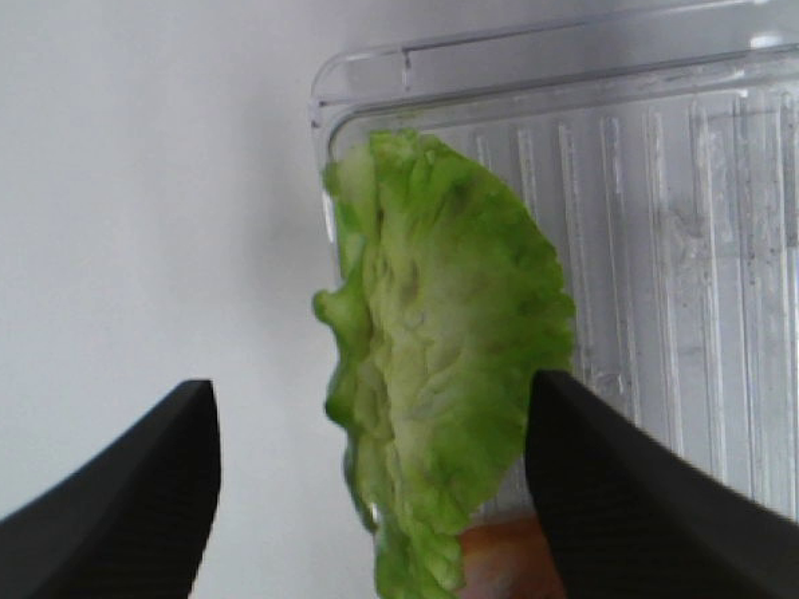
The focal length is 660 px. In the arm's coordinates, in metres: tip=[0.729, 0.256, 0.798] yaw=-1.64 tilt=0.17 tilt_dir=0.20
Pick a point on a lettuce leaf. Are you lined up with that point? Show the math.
Lettuce leaf: at (448, 310)
Going straight down, the gripper lands at: (367, 421)
Gap right in the picture ≈ 0.020 m
Gap up in the picture ≈ 0.004 m
Picture right, in the arm's axes = (cos(yaw), sin(yaw)) = (cos(-1.64), sin(-1.64)) = (-0.069, -0.998)
Picture up, in the arm's axes = (-sin(yaw), cos(yaw)) = (0.998, -0.069)
Move = gap right · picture right + gap up · picture up = 0.020 · (-0.069, -0.998) + 0.004 · (0.998, -0.069) = (0.003, -0.020) m
Target = tip + move = (0.729, 0.256) + (0.003, -0.020) = (0.732, 0.236) m
Length of the move = √(0.003² + (-0.020)²) = 0.02022 m
Lined up (within 0.02 m)? 0.02022 ≥ 0.02, so no
